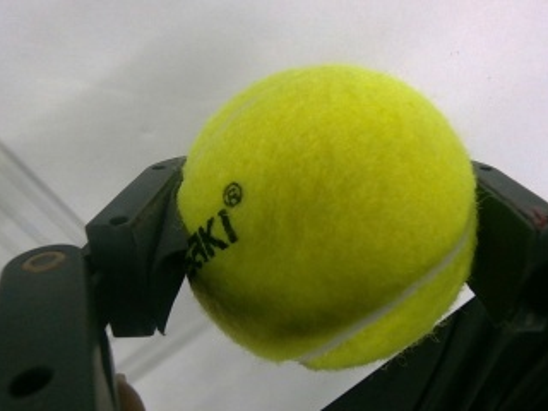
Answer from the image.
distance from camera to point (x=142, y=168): 154 mm.
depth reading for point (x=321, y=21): 148 mm.
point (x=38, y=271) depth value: 68 mm.
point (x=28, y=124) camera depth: 143 mm.
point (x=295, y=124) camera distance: 57 mm.
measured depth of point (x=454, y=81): 164 mm.
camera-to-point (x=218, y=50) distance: 146 mm.
